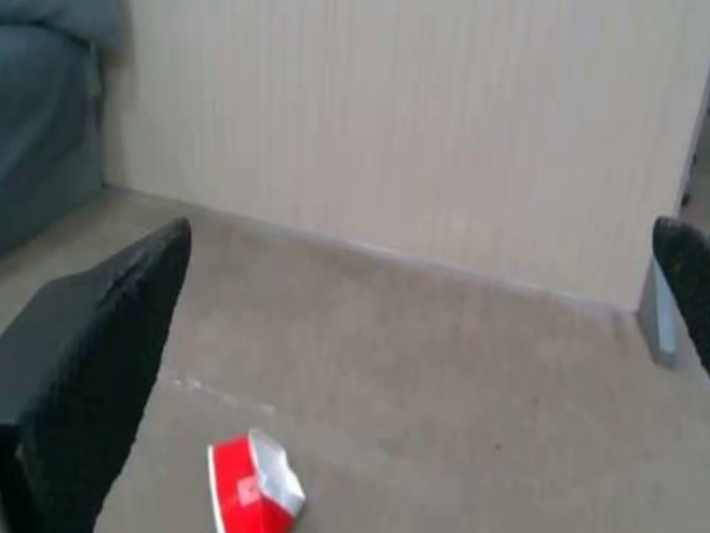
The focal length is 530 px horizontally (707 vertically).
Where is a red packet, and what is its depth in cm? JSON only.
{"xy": [254, 501], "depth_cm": 60.6}
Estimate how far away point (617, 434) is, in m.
0.806
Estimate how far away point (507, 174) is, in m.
1.030
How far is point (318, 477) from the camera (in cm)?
68.5
